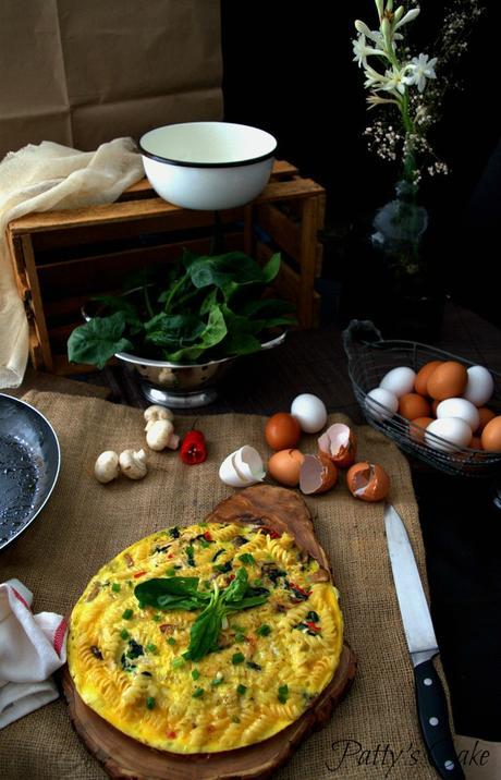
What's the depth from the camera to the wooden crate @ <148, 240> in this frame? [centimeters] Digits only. 160
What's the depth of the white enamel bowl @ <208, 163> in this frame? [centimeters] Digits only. 132
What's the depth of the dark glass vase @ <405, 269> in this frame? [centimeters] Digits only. 141
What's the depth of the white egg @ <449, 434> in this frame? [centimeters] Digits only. 123
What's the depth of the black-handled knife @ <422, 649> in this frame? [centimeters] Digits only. 108
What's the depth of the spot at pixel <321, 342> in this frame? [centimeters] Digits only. 151
